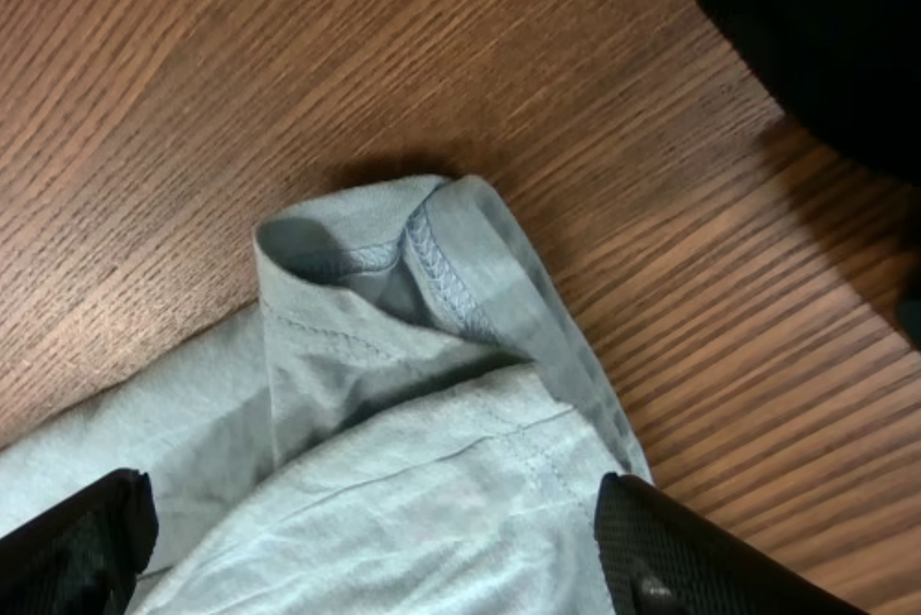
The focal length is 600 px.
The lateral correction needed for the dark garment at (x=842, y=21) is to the right.
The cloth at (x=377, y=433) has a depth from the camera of 7 inches.
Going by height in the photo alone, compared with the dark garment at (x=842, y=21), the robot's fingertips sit lower.
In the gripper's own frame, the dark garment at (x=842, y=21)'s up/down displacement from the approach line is 3 inches up.
